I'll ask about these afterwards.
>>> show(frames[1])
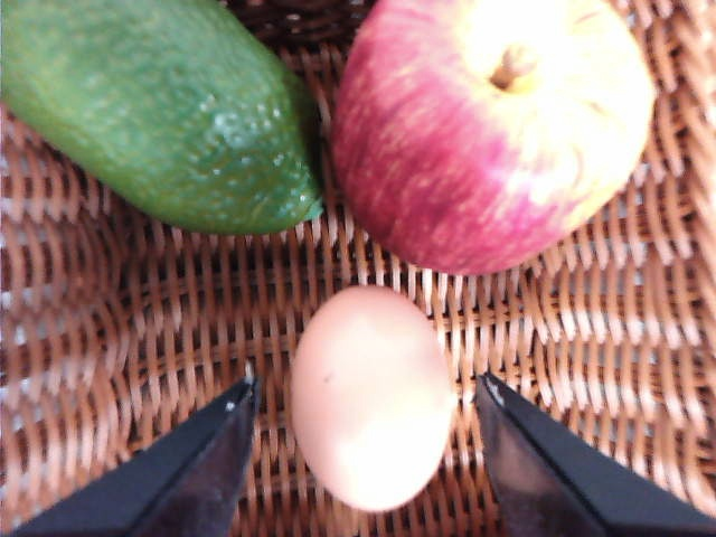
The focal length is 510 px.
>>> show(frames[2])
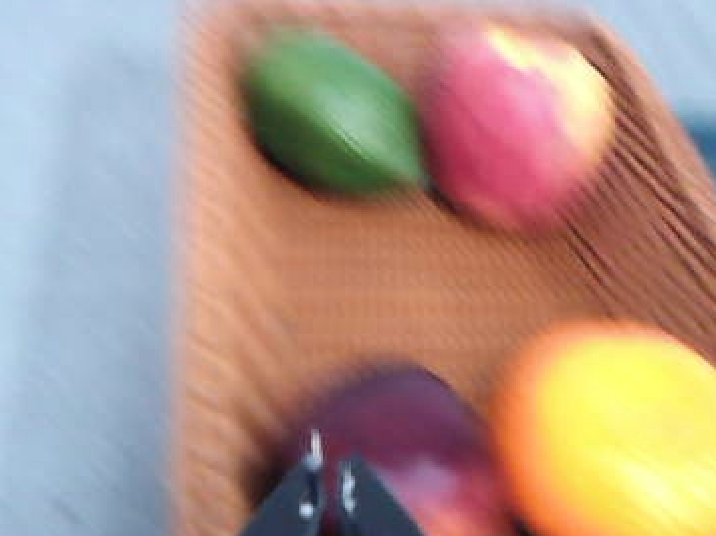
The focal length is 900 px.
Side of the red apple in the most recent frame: right.
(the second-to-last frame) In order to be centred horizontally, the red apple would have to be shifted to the left.
